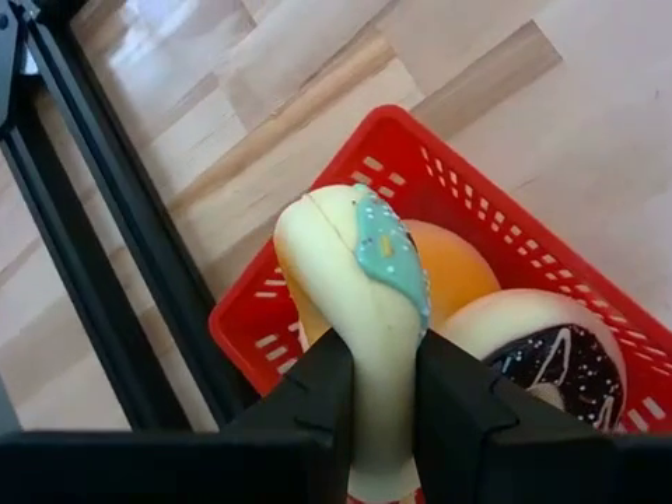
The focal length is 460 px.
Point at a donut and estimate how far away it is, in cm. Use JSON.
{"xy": [524, 328], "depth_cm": 13.7}
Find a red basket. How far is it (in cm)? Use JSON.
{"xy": [394, 158], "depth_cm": 17.3}
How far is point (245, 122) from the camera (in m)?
0.240
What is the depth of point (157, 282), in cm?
24.0
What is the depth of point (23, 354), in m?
0.308
